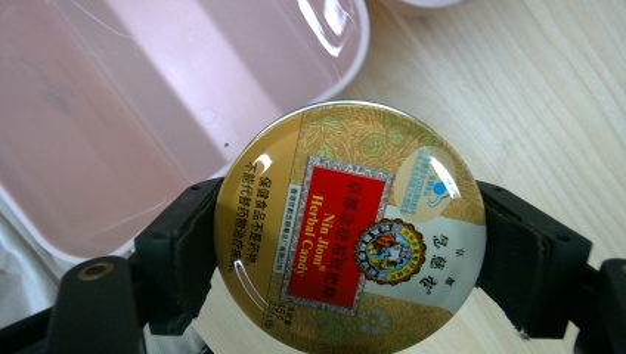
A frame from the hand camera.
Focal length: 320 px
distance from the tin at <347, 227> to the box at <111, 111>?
25 cm.
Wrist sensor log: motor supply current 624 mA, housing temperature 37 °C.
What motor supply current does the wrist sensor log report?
624 mA
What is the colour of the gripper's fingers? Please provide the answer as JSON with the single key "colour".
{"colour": "black"}
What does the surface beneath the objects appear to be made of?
The surface appears to be made of light-coloured wood or a wood-effect laminate.
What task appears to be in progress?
Grasping a round candy tin
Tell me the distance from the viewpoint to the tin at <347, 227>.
7 cm.
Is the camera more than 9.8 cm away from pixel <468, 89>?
Yes.
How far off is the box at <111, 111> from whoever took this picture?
25 cm.
